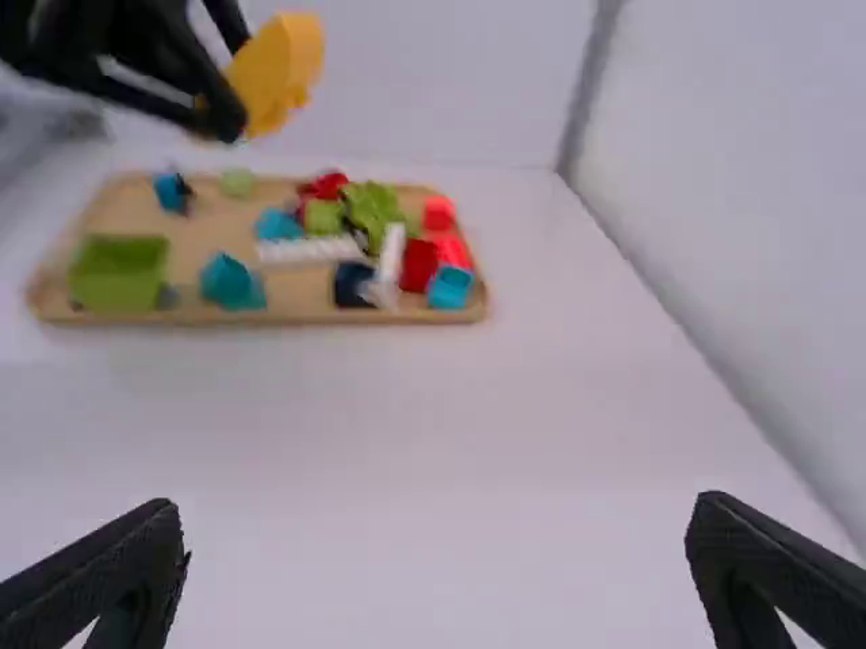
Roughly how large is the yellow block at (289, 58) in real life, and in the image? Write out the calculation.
Actual size ≈ 4.2 cm
Opposite edges: (244, 104), (319, 29)
Apparent size = √((319 - 244)² + (104 - 29)²) = 106 px
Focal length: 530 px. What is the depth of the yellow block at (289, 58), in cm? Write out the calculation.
Depth = focal length · actual size / apparent size = 530 · 4.2 / 106 = 21.0 cm
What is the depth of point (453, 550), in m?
0.300
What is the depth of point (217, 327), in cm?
40.7
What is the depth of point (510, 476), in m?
0.347
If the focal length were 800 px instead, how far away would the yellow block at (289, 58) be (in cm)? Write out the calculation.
Depth = focal length · actual size / apparent size = 800 · 4.2 / 106 = 31.7 cm
